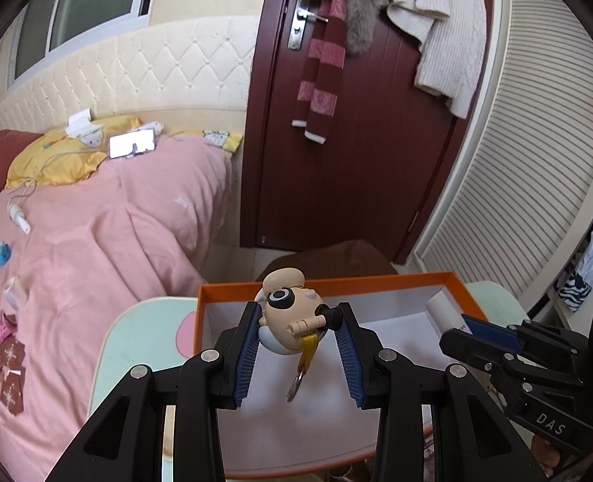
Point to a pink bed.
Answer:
(101, 228)

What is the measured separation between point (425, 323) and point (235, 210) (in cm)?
82.7

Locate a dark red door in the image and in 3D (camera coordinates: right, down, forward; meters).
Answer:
[376,162], at (0.292, -0.289, 0.817)

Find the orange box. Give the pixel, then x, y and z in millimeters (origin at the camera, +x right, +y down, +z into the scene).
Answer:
(203,299), at (-65, 41, 157)

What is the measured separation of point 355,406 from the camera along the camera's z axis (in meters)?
0.16

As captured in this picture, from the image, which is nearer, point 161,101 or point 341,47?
point 341,47

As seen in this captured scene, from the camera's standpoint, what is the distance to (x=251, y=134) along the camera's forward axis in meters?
0.74

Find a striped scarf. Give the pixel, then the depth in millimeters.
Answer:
(321, 63), 534 millimeters

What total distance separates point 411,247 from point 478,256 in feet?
1.31

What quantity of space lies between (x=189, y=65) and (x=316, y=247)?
88.8 centimetres

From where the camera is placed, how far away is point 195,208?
452mm

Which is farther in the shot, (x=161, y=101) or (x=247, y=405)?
(x=161, y=101)

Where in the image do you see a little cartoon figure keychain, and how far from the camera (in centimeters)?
(294,315), 9.5 centimeters

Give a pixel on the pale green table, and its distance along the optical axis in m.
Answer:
(140, 319), 0.191 m

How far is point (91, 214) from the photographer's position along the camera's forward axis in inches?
13.78

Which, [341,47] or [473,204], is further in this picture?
[473,204]

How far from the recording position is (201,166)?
0.54 m

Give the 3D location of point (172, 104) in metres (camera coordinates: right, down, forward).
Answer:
(-0.426, -0.472, 0.657)

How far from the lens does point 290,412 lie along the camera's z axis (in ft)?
0.49

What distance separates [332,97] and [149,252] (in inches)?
23.89

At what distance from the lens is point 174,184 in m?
0.46

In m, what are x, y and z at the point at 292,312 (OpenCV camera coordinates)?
(-0.001, 0.029, 0.095)

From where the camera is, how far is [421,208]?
92.6 centimetres
